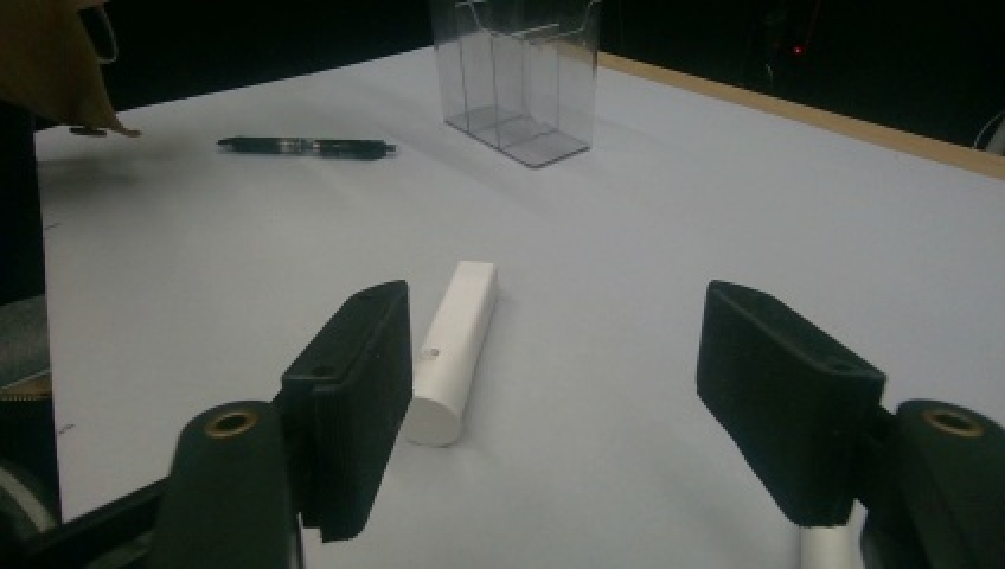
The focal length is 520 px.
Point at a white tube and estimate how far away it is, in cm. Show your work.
Pixel: (456, 337)
Edges: (423, 345), (476, 359)
Size in the image = √((476 − 423)² + (359 − 345)²) = 55 px
Real size ≈ 2.1 cm
Depth = focal length × real size ÷ size in the image = 520 × 2.1 ÷ 55 = 19.9 cm
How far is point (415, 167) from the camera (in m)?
0.374
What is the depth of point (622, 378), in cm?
21.1
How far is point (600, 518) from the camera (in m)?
0.165
